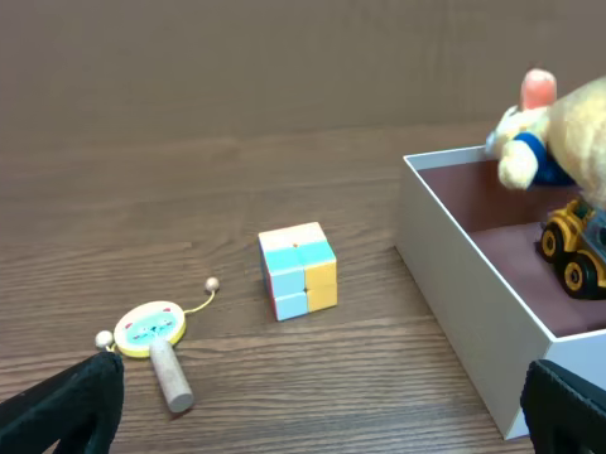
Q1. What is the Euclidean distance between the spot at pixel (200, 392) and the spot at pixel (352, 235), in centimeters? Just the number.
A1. 19.6

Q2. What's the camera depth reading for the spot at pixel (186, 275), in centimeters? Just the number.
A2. 36.3

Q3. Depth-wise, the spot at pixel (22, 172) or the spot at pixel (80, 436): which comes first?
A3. spot at pixel (80, 436)

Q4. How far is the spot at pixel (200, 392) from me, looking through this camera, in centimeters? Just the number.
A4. 26.9

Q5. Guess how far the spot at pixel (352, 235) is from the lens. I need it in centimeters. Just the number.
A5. 39.3

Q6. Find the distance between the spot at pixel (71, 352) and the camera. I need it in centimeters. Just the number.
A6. 30.3

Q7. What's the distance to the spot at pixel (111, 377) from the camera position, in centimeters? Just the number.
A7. 9.3

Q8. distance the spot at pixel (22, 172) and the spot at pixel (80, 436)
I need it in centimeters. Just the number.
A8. 57.2

